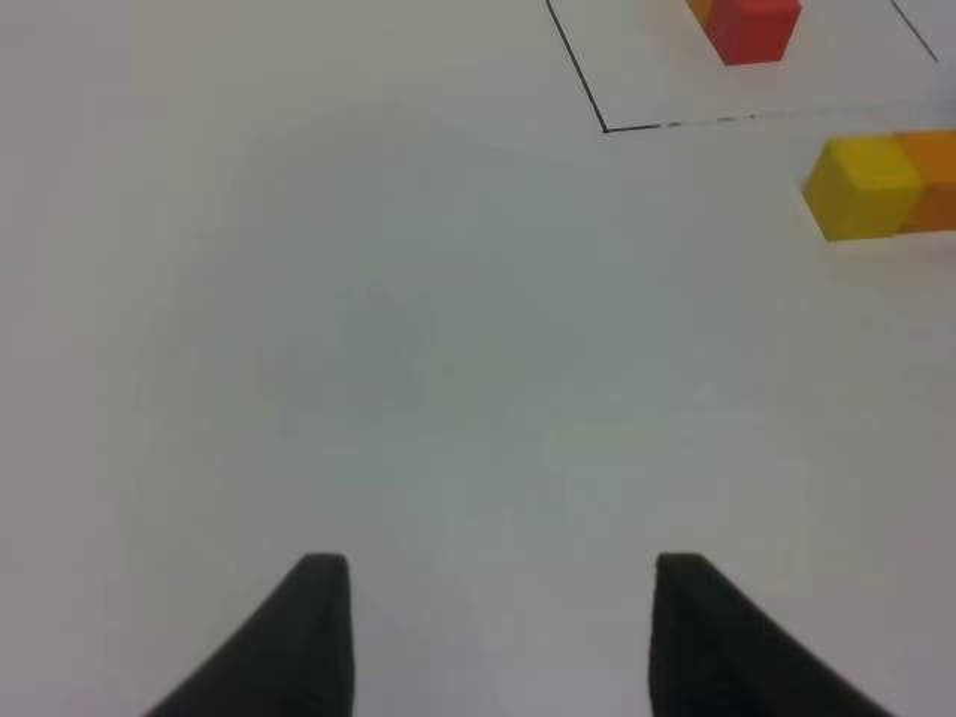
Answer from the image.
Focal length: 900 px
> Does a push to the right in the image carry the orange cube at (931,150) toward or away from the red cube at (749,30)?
away from
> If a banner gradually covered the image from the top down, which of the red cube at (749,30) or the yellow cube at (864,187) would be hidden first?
the red cube
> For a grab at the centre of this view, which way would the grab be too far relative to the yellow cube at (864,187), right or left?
left
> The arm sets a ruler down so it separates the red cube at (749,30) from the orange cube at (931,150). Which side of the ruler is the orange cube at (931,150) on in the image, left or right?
right
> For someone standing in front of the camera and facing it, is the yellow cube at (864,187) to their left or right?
left
